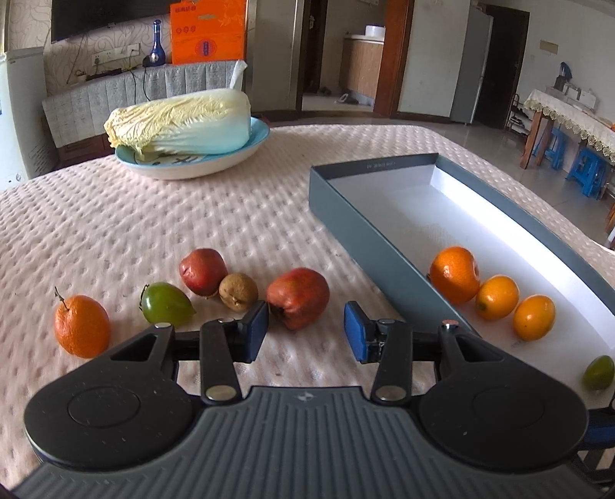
Does the brown fruit at pixel 238,291 or the grey box at pixel 334,199 sit farther from the camera?
The grey box
Of the spot at pixel 175,188 and the green fruit at pixel 165,303, which is a longer way from the camera?
The spot at pixel 175,188
What's the distance to the blue plate at pixel 192,164 from the camera position? No need to be exact. Write numbers in words.
Twenty-seven centimetres
does the camera sit more than 10 centimetres from the spot at pixel 485,271
True or false?
True
the depth at the red fruit at pixel 298,303? No need to be exact. Write numbers in words.
Fifteen centimetres
How far would I have to move to get from the stemmed orange at pixel 81,326 to the grey box at pixel 334,199 in a straight line? No need to be exact. Write numbers in words.
Nineteen centimetres
depth check: the stemmed orange at pixel 81,326 vs the spot at pixel 386,59, which is farther
The spot at pixel 386,59
Distance from camera to the spot at pixel 230,190 minus distance to the spot at pixel 177,348: what is it? No need to be exact. Write numbers in words.
Twenty centimetres
